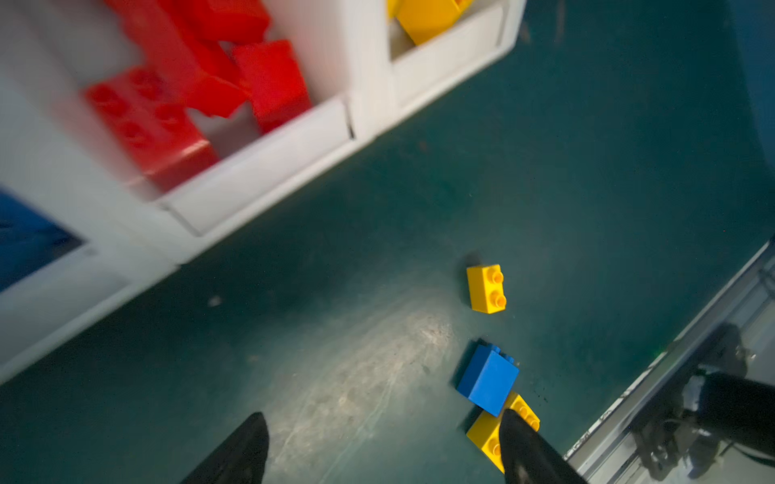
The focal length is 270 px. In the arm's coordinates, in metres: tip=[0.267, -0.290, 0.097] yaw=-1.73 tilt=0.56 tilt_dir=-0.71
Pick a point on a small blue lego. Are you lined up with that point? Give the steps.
Small blue lego: pixel (491, 374)
Spot straight below the gripper: (338, 342)
Offset right in the image ≈ 0.111 m
Offset up in the image ≈ -0.028 m
Image right, in the arm's axes = (cos(yaw), sin(yaw)) = (cos(-1.73), sin(-1.73)) = (-0.159, -0.987)
Image up, in the arm's axes = (-sin(yaw), cos(yaw)) = (0.987, -0.159)
Move = offset right × image right + offset up × image up = 0.111 × (-0.159, -0.987) + (-0.028) × (0.987, -0.159) = (-0.045, -0.105) m
Goal = tip + move = (0.267, -0.290) + (-0.045, -0.105) = (0.222, -0.395) m
Length of the move = √((-0.045)² + (-0.105)²) = 0.114 m
Lined up (within 0.02 m)? 0.114 ≥ 0.02, so no
